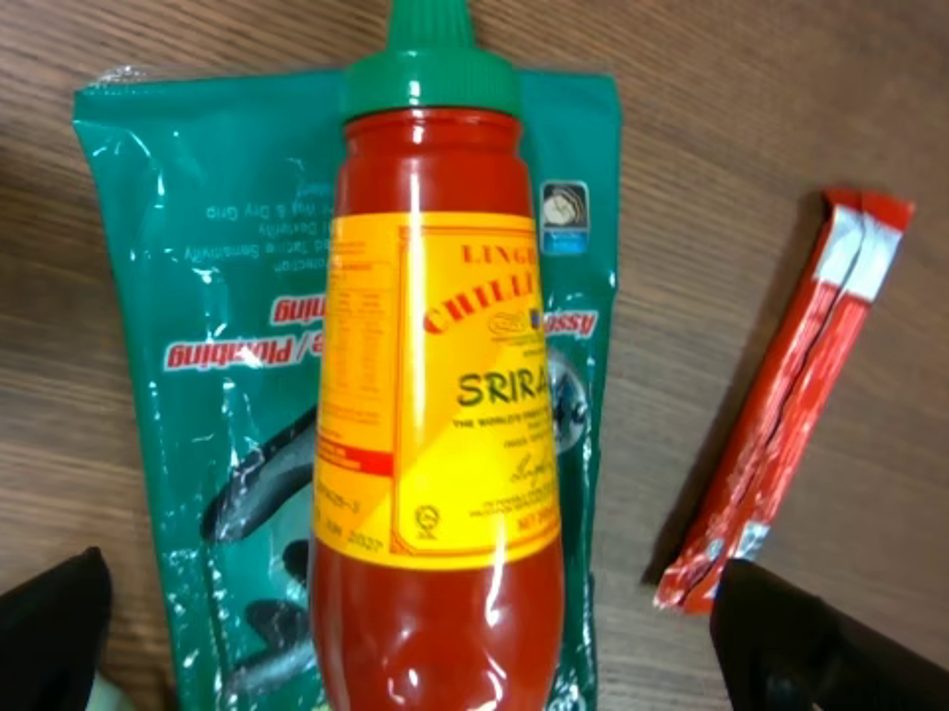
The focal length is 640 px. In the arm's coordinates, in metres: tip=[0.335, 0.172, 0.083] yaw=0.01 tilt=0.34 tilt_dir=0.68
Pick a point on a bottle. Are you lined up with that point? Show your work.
Bottle: pixel (437, 550)
Where the gripper would land: (361, 486)
Offset right in the picture: about 0.014 m
Offset up in the picture: about -0.012 m
Picture right, in the arm's axes = (cos(yaw), sin(yaw)) = (cos(0.01), sin(0.01)) = (1.000, 0.010)
Picture up, in the arm's axes = (-sin(yaw), cos(yaw)) = (-0.010, 1.000)
Move = offset right * picture right + offset up * picture up = 0.014 * (1.000, 0.010) + (-0.012) * (-0.010, 1.000) = (0.014, -0.012) m
Goal = tip + move = (0.335, 0.172) + (0.014, -0.012) = (0.349, 0.160) m
Length of the move = sqrt(0.014^2 + (-0.012)^2) = 0.018 m
Lined up (within 0.02 m)? 0.018 < 0.02, so yes
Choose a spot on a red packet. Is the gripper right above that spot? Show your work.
Red packet: pixel (866, 224)
Where the gripper would land: (361, 486)
Offset right in the picture: about 0.174 m
Offset up in the picture: about 0.052 m
Picture right, in the arm's axes = (cos(yaw), sin(yaw)) = (cos(0.01), sin(0.01)) = (1.000, 0.010)
Picture up, in the arm's axes = (-sin(yaw), cos(yaw)) = (-0.010, 1.000)
Move = offset right * picture right + offset up * picture up = 0.174 * (1.000, 0.010) + 0.052 * (-0.010, 1.000) = (0.173, 0.054) m
Goal = tip + move = (0.335, 0.172) + (0.173, 0.054) = (0.508, 0.226) m
Length of the move = sqrt(0.173^2 + 0.054^2) = 0.181 m
Lined up (within 0.02 m)? 0.181 >= 0.02, so no
